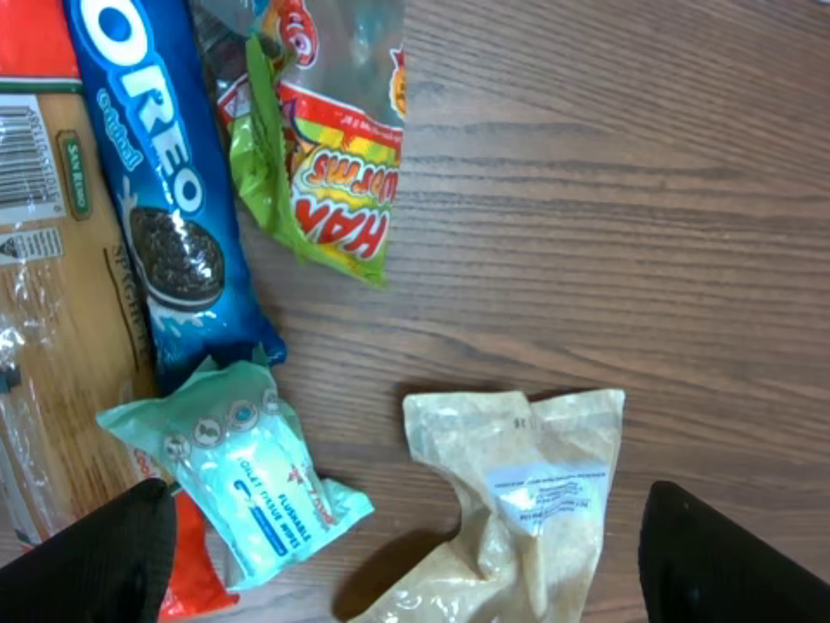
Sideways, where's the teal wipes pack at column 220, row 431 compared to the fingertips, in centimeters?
Maybe 7.7 cm left.
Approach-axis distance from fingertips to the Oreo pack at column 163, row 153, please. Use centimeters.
15.6 cm from the fingertips.
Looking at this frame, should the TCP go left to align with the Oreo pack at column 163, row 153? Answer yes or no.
yes
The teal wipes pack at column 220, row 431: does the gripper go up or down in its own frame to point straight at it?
Go down.
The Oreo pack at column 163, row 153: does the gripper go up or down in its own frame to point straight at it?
Go up.
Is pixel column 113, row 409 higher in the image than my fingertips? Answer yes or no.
Yes.
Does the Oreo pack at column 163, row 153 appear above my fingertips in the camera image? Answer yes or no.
Yes.
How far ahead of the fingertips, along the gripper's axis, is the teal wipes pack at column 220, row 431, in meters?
It's 0.121 m.
